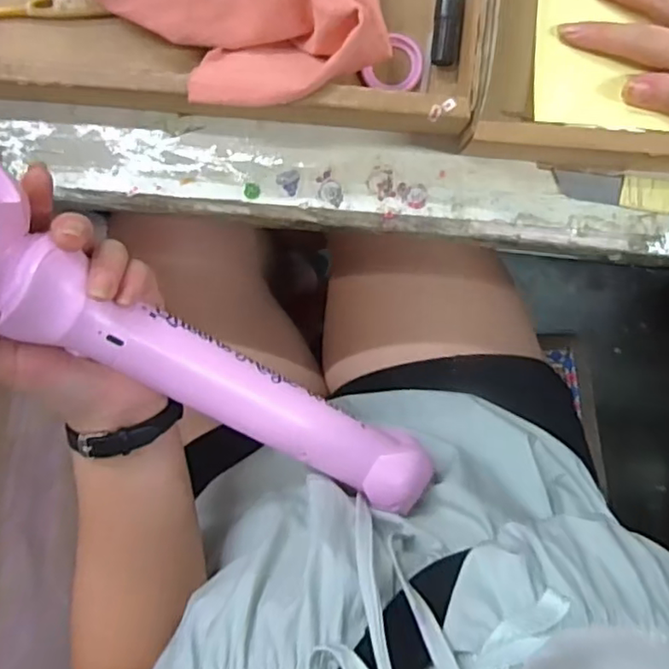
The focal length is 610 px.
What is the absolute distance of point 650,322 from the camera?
106.3 cm

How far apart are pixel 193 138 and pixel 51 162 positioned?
0.093 meters

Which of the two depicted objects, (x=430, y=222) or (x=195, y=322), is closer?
(x=430, y=222)

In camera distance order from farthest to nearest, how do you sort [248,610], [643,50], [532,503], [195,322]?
[195,322] > [532,503] > [643,50] > [248,610]

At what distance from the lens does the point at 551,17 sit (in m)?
0.345

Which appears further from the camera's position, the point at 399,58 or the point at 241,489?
the point at 241,489

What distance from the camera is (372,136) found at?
1.205 ft

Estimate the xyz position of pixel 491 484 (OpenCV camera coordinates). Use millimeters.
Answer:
(103, 95, 422)

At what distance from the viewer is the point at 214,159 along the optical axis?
37.8 cm

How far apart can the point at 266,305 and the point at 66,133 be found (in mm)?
242

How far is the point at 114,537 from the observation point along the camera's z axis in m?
0.367

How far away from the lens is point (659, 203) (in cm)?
35.9

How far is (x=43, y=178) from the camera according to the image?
0.989ft

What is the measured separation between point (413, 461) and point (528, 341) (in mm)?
188

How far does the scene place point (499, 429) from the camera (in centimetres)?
44.7

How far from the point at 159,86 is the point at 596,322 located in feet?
3.114

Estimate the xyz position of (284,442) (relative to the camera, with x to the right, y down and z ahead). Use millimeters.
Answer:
(-27, 57, 349)

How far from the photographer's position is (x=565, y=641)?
259 millimetres

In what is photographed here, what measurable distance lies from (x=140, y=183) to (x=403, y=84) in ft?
0.576

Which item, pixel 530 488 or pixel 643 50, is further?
pixel 530 488

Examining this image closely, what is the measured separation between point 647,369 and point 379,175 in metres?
0.883

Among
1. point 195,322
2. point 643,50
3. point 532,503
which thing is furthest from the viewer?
point 195,322

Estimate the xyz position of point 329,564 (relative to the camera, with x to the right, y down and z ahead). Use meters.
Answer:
(-0.002, 0.105, 0.306)
